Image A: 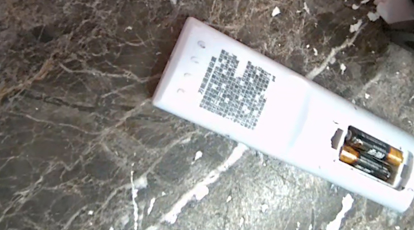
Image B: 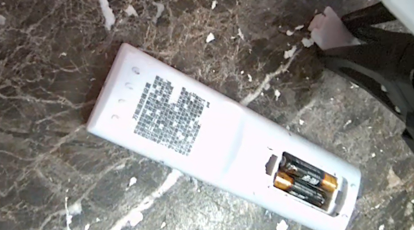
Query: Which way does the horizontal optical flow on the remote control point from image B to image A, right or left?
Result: right
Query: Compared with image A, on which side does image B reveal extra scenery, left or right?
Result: right
